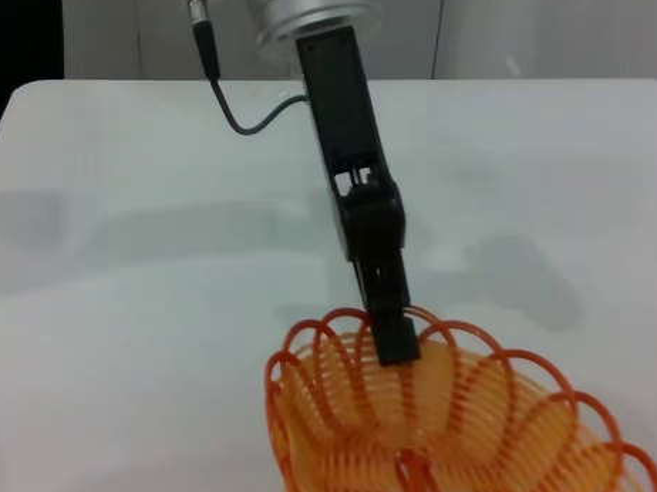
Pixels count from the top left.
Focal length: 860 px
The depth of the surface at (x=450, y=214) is 60.0 centimeters.
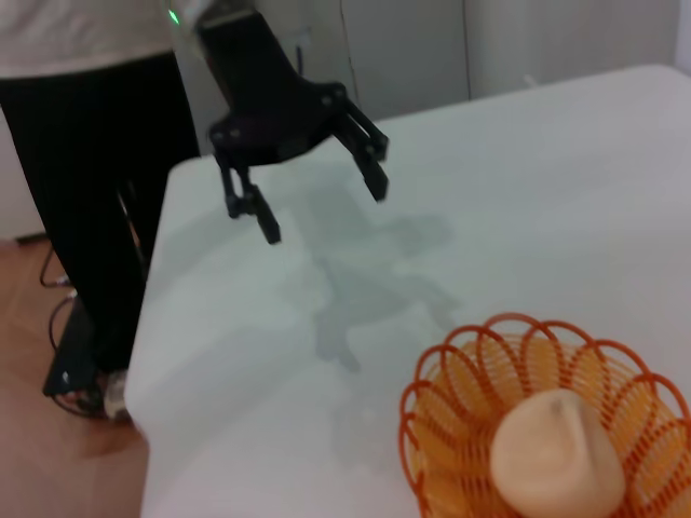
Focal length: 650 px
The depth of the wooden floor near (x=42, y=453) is 144.5 centimeters.
